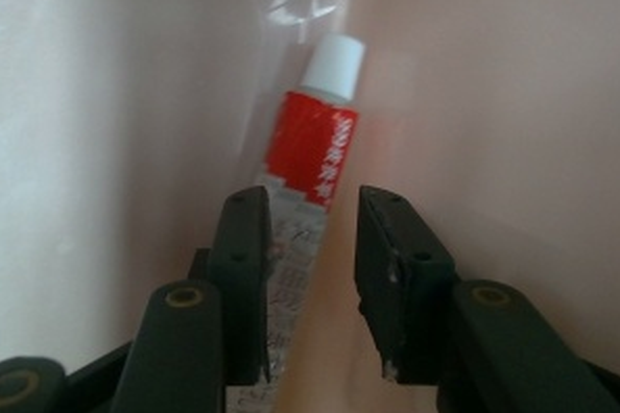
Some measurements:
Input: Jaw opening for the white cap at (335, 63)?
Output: Best guess: 1.3 cm.
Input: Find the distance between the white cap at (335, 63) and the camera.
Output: Roughly 12.4 cm from the viewpoint.
